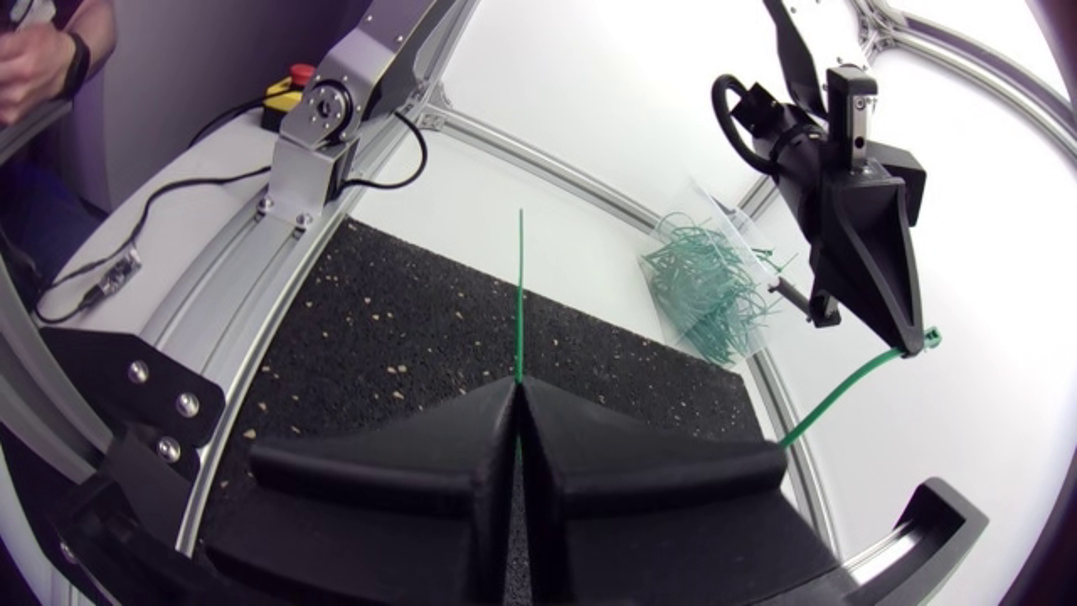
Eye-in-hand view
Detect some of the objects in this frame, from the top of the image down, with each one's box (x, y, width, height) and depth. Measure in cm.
- clear plastic container: [639, 182, 142, 187]; 45.7 cm
- black speckled rubber mat: [195, 221, 567, 383]; 28.0 cm

